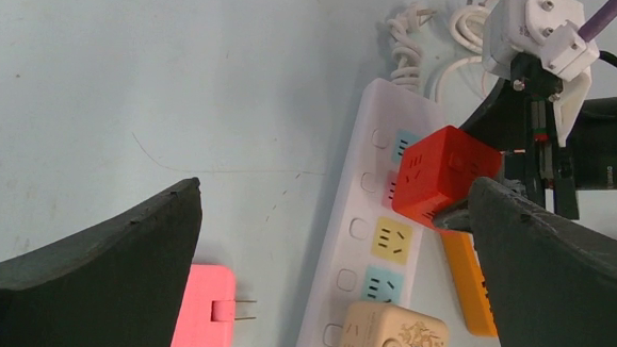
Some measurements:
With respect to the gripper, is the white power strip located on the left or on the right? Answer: Right, I think.
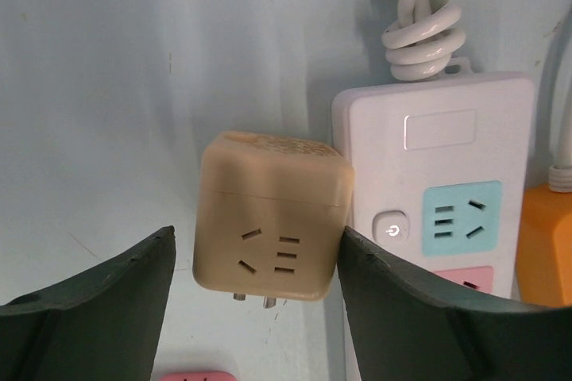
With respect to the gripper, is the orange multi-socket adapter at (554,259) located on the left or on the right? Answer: Right, I think.
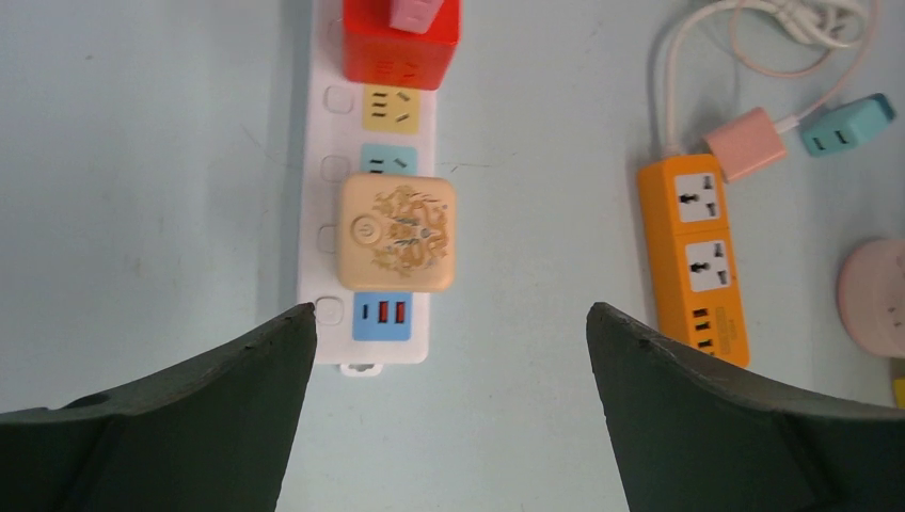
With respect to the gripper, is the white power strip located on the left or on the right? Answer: Left, I think.
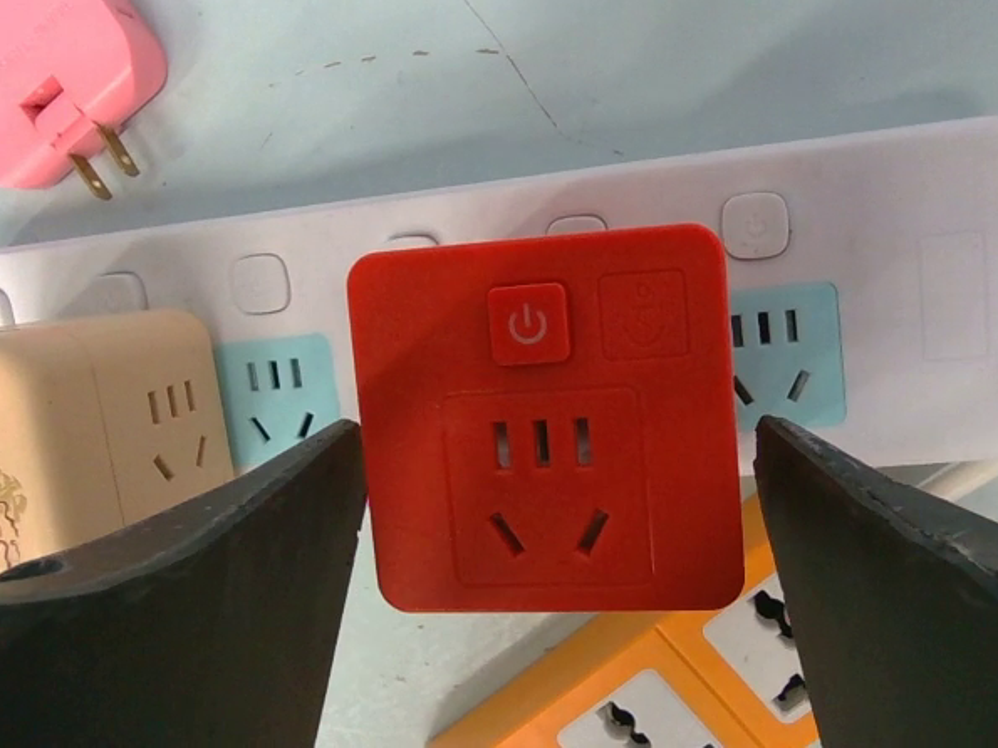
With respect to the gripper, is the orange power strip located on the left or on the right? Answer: Right, I think.
